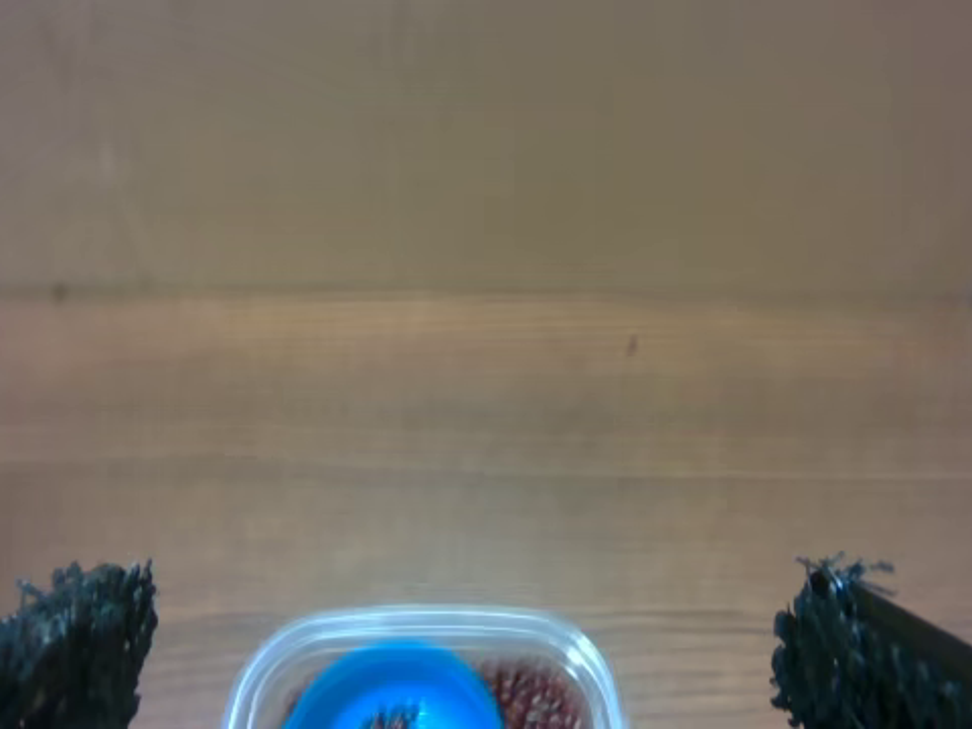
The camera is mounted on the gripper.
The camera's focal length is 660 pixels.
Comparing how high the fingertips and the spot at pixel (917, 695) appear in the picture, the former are higher.
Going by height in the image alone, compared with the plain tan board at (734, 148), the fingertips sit lower.
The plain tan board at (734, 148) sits 16 in from the gripper's fingertips.
